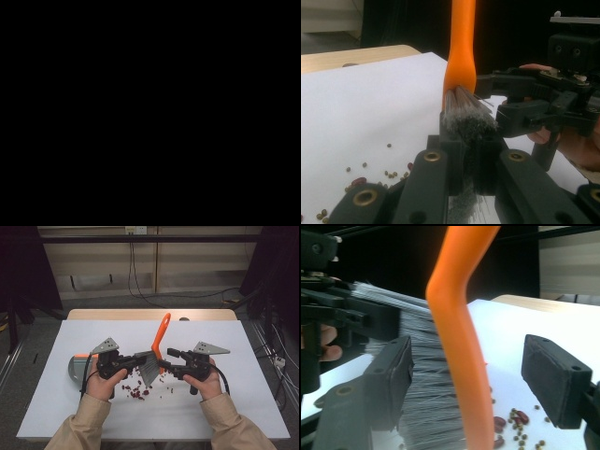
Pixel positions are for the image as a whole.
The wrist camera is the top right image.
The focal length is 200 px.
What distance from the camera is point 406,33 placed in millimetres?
1369

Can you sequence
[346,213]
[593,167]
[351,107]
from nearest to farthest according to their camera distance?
[346,213], [593,167], [351,107]

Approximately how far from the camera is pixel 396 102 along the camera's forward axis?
1.213ft

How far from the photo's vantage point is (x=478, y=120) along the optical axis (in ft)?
0.28

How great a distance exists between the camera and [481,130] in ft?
0.28

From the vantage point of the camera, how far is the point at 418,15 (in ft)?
4.07

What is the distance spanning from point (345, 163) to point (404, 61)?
13.11 inches

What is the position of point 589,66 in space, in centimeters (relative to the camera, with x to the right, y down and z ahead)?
(11.6, -3.8, 17.3)

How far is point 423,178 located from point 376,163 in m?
0.22

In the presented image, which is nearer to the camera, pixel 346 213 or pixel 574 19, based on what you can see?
pixel 346 213

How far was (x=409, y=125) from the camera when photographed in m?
0.33

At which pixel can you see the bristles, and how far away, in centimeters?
(469,122), 8.7 centimeters

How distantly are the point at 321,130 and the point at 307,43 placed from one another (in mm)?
1628

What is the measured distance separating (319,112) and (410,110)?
0.14 m

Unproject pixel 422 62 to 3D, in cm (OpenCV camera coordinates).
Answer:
(-7.4, -13.1, 53.9)

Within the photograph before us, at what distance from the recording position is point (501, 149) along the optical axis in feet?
0.26

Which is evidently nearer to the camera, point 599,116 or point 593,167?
point 599,116

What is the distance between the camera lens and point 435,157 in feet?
0.24
